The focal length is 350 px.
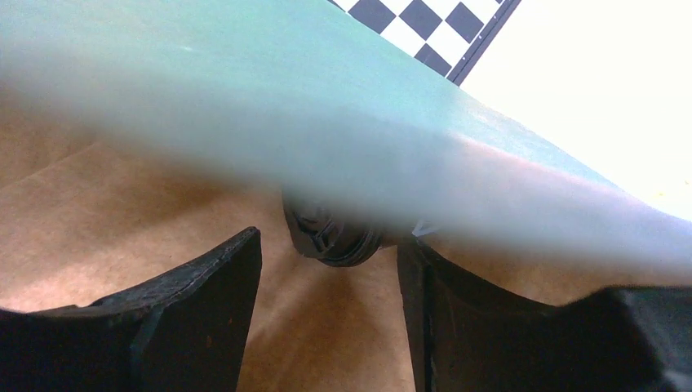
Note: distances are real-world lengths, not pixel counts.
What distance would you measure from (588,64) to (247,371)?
1.601ft

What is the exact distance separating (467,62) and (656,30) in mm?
262

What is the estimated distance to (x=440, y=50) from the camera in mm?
333

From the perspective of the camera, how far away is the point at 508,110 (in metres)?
0.36

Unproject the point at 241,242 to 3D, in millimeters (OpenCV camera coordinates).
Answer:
(-36, 17, 125)

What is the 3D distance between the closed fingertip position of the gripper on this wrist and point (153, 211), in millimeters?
146

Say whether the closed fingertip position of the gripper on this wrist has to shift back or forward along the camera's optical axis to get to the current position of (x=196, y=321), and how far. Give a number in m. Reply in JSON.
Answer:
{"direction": "back", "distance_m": 0.063}

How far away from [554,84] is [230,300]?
0.43m

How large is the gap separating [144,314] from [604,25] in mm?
568

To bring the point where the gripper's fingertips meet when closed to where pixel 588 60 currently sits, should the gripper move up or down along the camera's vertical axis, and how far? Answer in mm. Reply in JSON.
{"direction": "up", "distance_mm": 179}

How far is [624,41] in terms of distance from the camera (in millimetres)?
434

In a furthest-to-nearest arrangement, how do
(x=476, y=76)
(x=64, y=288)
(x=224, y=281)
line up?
(x=476, y=76) → (x=64, y=288) → (x=224, y=281)

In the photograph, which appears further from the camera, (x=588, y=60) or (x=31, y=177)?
(x=588, y=60)

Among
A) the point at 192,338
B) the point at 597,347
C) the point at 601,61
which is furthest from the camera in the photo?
the point at 601,61

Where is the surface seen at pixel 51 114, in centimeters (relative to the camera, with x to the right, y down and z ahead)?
(-19.6, -5.3, 23.3)

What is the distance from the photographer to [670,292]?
3.4 cm

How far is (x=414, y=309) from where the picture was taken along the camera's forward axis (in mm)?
110

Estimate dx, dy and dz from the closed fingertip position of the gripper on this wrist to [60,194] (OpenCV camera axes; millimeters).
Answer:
(-180, -18, 79)

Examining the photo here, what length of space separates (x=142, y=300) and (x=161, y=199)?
0.590 ft

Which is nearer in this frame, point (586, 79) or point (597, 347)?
point (597, 347)

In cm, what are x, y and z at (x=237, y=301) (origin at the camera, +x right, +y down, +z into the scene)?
(-3.5, 3.6, 11.7)

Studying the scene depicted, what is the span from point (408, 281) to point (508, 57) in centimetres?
35.4

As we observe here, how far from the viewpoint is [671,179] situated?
416 millimetres

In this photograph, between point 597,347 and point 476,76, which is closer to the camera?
point 597,347

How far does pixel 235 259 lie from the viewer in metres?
0.11

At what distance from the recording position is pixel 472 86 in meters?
0.36

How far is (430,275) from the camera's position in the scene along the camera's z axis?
3.71 inches
